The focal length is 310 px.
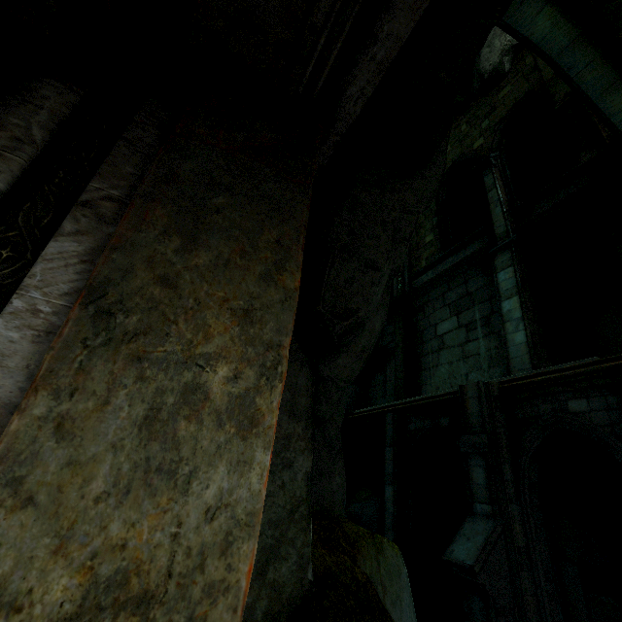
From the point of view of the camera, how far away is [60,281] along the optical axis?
101 cm

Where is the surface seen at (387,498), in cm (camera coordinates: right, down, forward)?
(214, 524, 872)

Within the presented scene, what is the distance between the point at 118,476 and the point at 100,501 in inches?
2.1

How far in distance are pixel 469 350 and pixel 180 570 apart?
12.0 meters

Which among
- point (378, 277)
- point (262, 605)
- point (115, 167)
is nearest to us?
point (115, 167)

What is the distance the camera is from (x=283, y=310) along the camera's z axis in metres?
1.08

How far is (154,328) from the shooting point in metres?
0.86

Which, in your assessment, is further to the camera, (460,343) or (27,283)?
(460,343)

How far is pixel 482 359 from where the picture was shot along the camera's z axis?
10.5 m

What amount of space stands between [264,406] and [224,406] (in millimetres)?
118

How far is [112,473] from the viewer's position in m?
0.71

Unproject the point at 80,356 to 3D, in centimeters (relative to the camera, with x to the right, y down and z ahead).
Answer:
(-57, 11, 77)

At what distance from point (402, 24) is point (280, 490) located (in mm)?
2698

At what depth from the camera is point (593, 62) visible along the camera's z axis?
20.1 feet

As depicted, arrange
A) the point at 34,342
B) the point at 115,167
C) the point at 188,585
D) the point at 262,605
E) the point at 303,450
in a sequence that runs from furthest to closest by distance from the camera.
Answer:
the point at 303,450 → the point at 262,605 → the point at 115,167 → the point at 34,342 → the point at 188,585

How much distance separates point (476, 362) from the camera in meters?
10.6

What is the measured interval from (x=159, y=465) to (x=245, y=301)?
1.67ft

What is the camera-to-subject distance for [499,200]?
11547 mm

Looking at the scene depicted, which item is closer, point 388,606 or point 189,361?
point 189,361

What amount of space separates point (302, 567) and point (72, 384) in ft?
6.30

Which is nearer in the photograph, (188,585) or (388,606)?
(188,585)

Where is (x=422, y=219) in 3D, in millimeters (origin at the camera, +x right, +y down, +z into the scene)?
(5831, -4813, 16297)

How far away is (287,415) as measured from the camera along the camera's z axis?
8.12 ft
